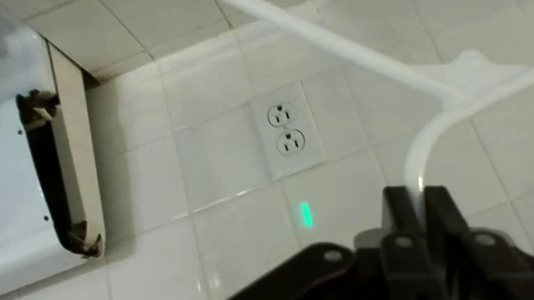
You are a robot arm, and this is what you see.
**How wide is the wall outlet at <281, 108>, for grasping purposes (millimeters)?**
69 millimeters

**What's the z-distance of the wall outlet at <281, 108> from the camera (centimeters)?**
64.5 centimeters

